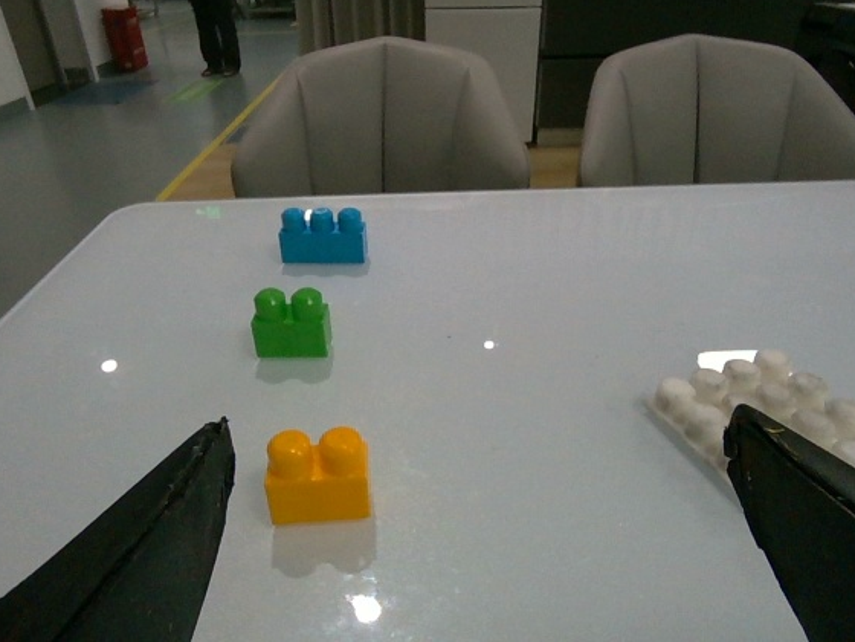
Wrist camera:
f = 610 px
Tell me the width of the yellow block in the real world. 6.3 cm
